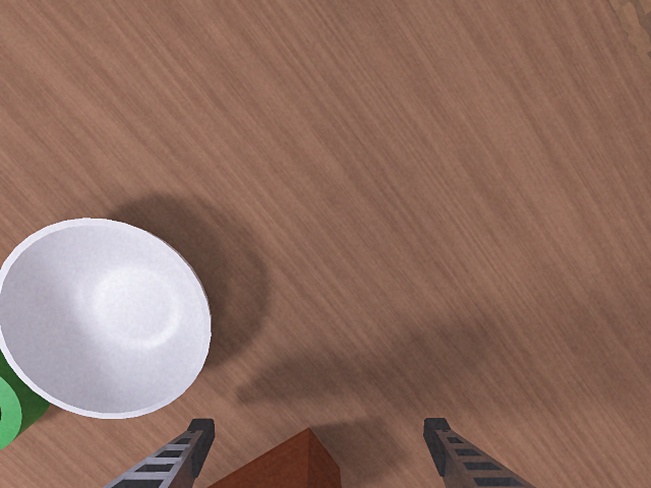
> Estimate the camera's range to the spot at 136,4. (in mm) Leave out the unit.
146
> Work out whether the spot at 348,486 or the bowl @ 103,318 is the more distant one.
spot at 348,486
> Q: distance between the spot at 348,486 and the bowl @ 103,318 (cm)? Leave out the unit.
17.1
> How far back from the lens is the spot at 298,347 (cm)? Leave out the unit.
17.9
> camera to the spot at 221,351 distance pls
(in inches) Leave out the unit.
7.0
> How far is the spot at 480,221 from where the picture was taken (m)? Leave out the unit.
0.169
